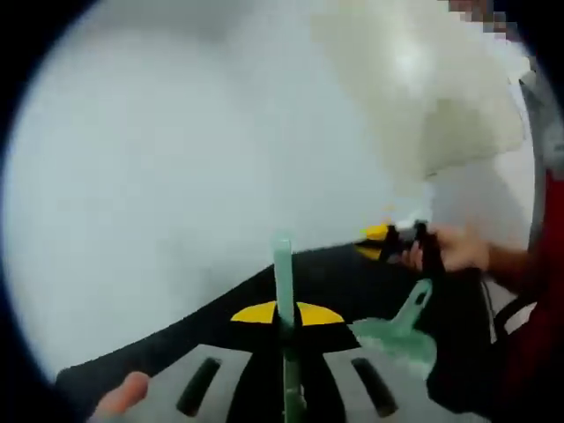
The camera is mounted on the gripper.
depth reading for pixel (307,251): 786 mm.
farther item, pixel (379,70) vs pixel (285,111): Pixel (285,111).
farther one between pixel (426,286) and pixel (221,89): Pixel (221,89).
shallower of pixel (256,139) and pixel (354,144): Pixel (354,144).
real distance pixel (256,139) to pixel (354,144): 470 mm.
